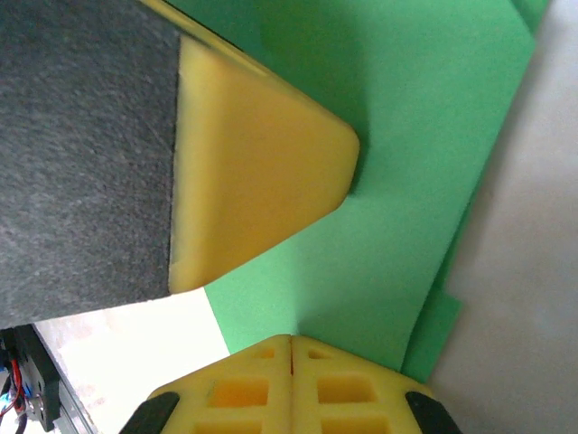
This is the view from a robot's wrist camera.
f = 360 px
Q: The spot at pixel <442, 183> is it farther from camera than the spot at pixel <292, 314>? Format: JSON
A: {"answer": false}
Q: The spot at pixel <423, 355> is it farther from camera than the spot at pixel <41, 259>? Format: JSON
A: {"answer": true}
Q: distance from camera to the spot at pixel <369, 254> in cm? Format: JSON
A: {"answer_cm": 7.4}
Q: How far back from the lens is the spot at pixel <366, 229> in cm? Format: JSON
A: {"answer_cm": 7.4}
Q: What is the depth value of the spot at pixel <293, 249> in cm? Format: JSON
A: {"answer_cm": 8.8}
